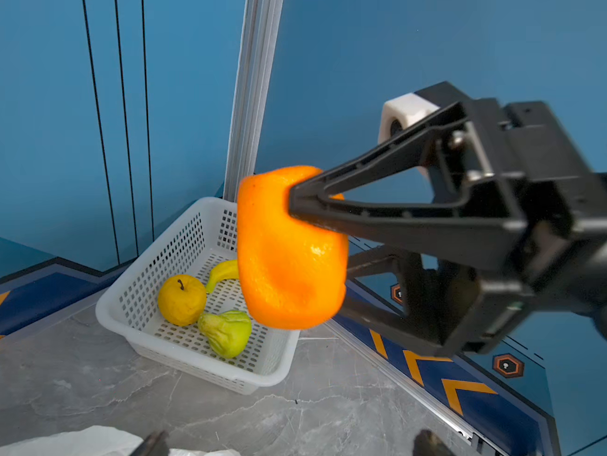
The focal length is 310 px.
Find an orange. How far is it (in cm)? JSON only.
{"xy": [291, 255], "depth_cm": 12.6}
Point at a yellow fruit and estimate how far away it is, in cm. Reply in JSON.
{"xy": [183, 294], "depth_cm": 49.4}
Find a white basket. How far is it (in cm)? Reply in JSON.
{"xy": [198, 241], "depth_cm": 63.8}
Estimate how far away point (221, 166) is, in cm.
66.5
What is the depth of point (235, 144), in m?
0.65
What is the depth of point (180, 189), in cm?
60.6
